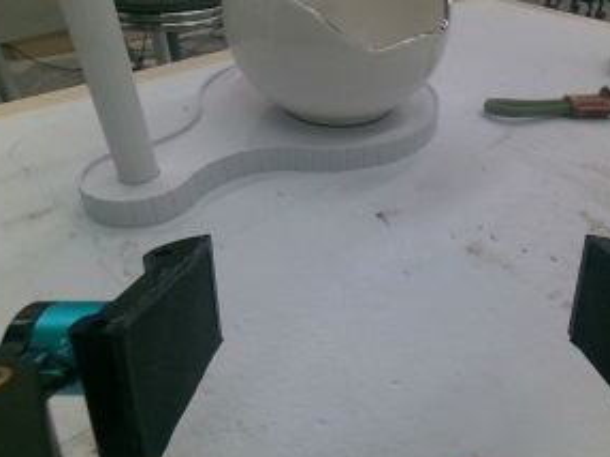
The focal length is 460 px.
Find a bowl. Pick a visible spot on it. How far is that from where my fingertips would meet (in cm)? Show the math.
Where the fingertips would meet: pixel (393, 287), depth ≈ 11.4 cm
Bowl: pixel (335, 58), depth ≈ 24.1 cm
Forward = object depth − fingertip depth = 24.1 − 11.4 = 12.7 cm
Right of the fingertips ≈ -1.9 cm
Down from the fingertips ≈ -11.0 cm
Distance = √(forward² + right² + down²) = √(12.7² + (-1.9)² + (-11.0)²) = 16.9 cm
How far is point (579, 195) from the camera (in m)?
0.276
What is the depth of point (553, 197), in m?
0.273
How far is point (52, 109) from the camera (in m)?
0.330
